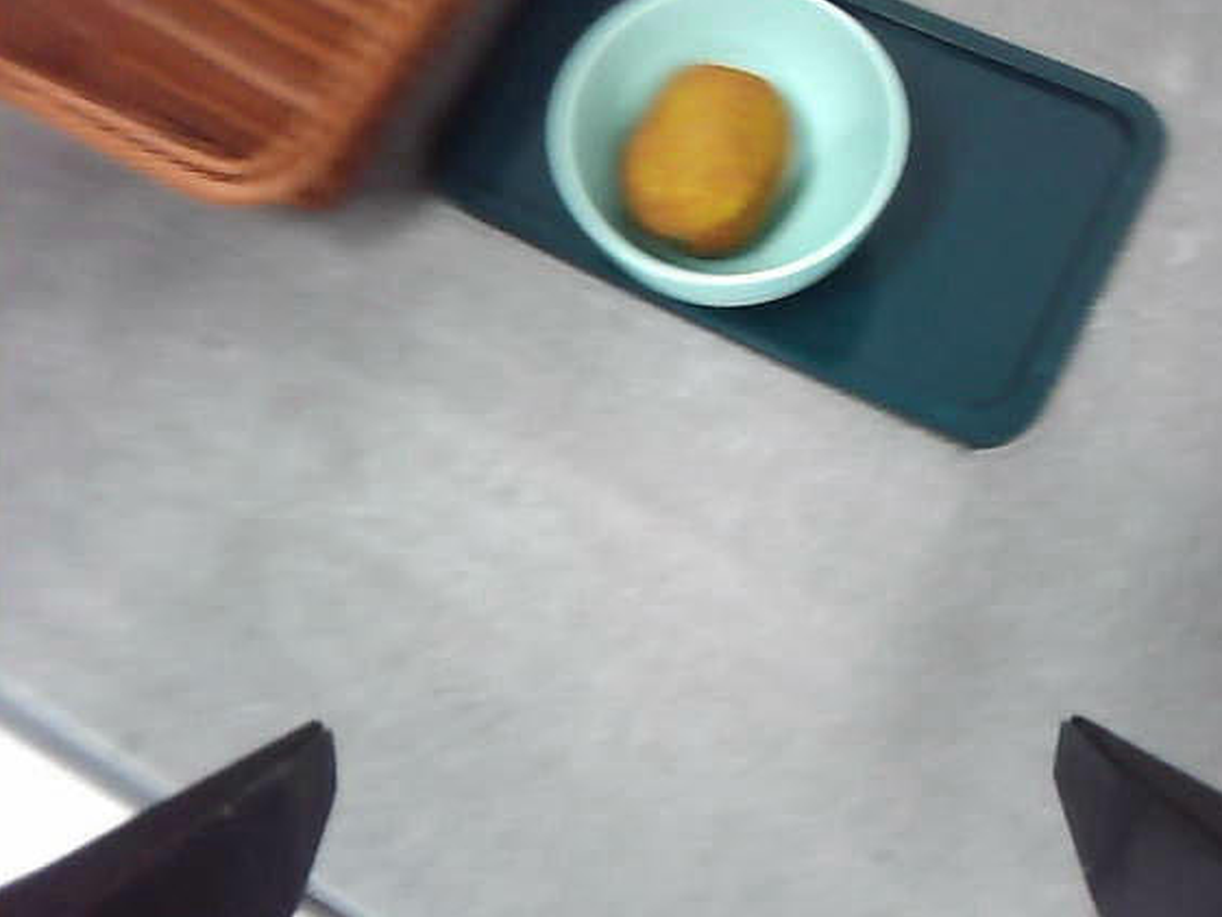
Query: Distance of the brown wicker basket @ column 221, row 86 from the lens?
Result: About 41.9cm.
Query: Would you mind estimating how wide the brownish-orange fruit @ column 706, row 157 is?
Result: About 6.0cm.
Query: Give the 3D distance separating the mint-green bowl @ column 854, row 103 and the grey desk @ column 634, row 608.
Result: About 20.2cm.
